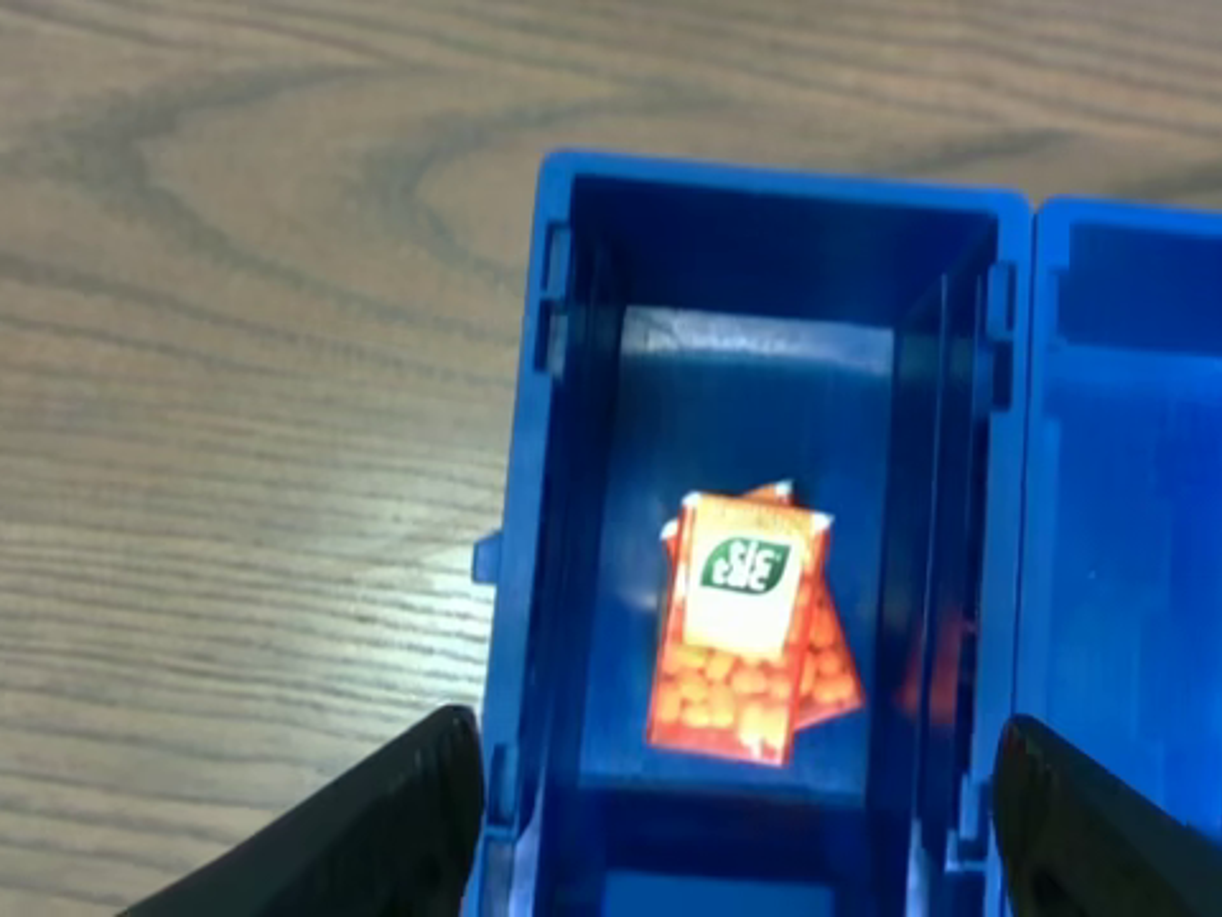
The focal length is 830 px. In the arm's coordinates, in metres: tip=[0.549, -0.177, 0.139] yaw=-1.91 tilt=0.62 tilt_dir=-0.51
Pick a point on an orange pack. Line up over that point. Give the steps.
Orange pack: at (744, 640)
Going straight down, the gripper lands at: (698, 673)
Offset right in the picture ~ 0.010 m
Offset up in the picture ~ 0.008 m
Picture right, in the arm's axes = (cos(yaw), sin(yaw)) = (cos(-1.91), sin(-1.91)) = (-0.333, -0.943)
Picture up, in the arm's axes = (-sin(yaw), cos(yaw)) = (0.943, -0.333)
Move = offset right * picture right + offset up * picture up = 0.010 * (-0.333, -0.943) + 0.008 * (0.943, -0.333) = (0.004, -0.012) m
Goal = tip + move = (0.549, -0.177) + (0.004, -0.012) = (0.553, -0.189) m
Distance to move = sqrt(0.004**2 + (-0.012)**2) = 0.013 m
Lined up before the move (within 0.02 m)? 0.013 < 0.02, so yes
